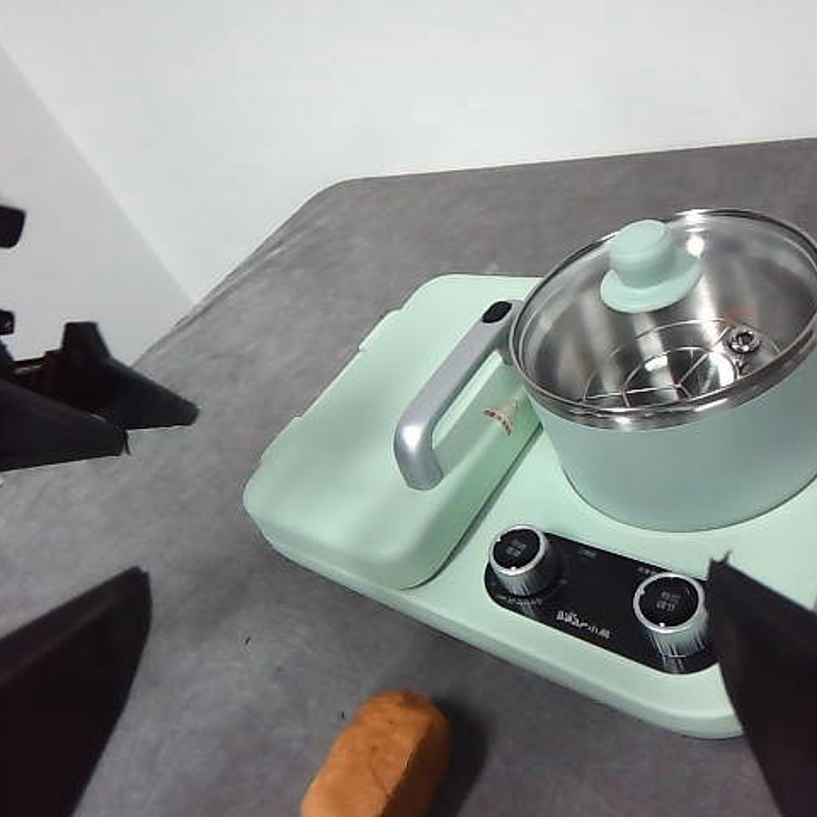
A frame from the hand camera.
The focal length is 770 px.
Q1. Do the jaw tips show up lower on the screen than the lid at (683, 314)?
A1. yes

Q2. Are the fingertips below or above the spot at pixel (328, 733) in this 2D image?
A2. above

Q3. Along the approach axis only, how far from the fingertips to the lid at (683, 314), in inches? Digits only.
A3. 10.4

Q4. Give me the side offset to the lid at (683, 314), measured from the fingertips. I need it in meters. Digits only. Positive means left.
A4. -0.126

